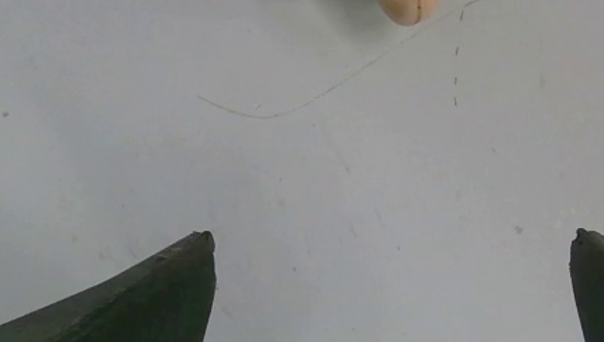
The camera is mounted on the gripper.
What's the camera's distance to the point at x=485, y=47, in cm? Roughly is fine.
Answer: 30 cm
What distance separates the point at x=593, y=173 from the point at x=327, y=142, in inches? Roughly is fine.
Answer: 5 in
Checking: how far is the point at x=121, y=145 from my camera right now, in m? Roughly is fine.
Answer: 0.31 m
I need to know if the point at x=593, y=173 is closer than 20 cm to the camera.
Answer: no
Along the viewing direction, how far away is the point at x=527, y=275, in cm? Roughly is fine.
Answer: 29 cm
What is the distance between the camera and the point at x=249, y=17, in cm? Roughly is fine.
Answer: 31 cm
